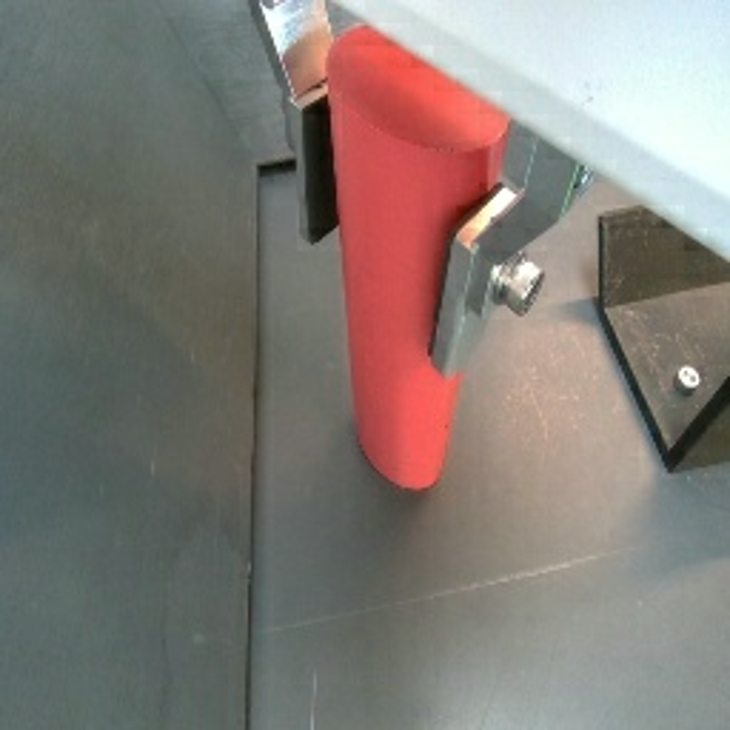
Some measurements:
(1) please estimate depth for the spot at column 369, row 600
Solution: It's roughly 20.5 cm from the lens.
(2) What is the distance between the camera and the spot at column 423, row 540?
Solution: I'd estimate 21.5 cm.
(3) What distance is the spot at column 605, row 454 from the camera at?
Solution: It's about 22.7 cm away.
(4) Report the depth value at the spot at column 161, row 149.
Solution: Approximately 26.9 cm.
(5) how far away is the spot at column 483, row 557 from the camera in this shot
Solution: The camera is 20.9 cm from the spot at column 483, row 557.
